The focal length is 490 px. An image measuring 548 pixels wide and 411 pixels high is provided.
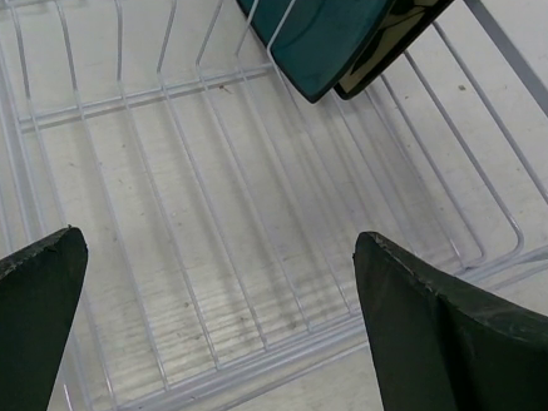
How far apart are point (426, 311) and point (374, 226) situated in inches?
10.58

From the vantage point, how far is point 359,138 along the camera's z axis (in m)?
0.384

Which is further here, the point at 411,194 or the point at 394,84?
the point at 394,84

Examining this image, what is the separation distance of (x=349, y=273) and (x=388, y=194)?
0.231 ft

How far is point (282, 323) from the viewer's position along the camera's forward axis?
1.049 ft

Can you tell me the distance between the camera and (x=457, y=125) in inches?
16.22

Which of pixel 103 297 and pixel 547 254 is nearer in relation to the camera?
pixel 103 297

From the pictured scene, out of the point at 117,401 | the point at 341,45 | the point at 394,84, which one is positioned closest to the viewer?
the point at 117,401

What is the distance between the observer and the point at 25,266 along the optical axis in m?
0.108

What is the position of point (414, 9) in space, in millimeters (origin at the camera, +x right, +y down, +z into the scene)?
(89, -125, 316)

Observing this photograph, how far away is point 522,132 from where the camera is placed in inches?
16.77

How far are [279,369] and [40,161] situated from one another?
0.206 metres

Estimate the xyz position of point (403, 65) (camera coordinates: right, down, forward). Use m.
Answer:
(0.109, -0.119, 0.422)

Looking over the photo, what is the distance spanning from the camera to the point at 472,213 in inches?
15.14

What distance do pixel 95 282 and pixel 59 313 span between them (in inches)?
7.12

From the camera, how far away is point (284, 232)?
34.2cm

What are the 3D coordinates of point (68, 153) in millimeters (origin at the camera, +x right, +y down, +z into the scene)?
(-140, -35, 324)

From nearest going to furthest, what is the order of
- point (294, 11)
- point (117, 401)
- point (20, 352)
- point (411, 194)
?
point (20, 352)
point (117, 401)
point (294, 11)
point (411, 194)

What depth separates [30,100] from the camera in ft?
1.077

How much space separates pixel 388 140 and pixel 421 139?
3.0 cm

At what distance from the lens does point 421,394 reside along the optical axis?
99 mm

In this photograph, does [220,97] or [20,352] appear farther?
[220,97]

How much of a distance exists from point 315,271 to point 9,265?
249 millimetres
